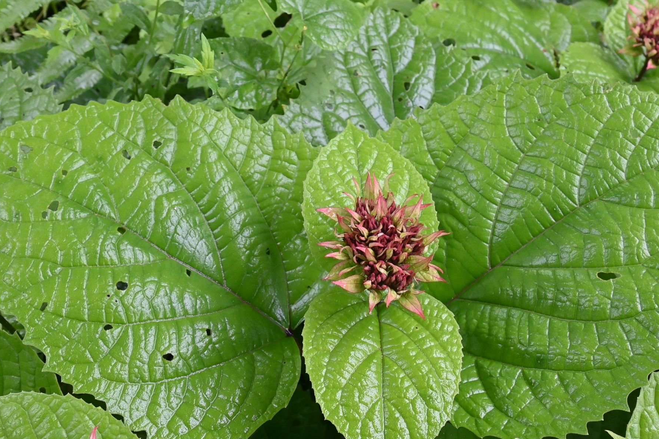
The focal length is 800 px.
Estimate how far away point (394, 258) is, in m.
0.380
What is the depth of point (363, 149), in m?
0.423
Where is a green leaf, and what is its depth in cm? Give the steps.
Location: (150, 257)
Endpoints: (12, 126), (291, 393)
Size in pixels = sqrt((291 - 12)^2 + (393 - 126)^2) = 386 px
Actual size: about 20.7 cm
Distance from the camera = focal length * actual size / size in pixels = 800 * 20.7 / 386 = 42.9 cm
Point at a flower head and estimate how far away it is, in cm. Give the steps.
Location: (382, 246)
Endpoints: (355, 181), (421, 316)
Size in pixels = sqrt((421 - 355)^2 + (316 - 181)^2) = 150 px
Actual size: about 7.2 cm
Distance from the camera = focal length * actual size / size in pixels = 800 * 7.2 / 150 = 38.4 cm
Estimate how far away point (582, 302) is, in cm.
43.7
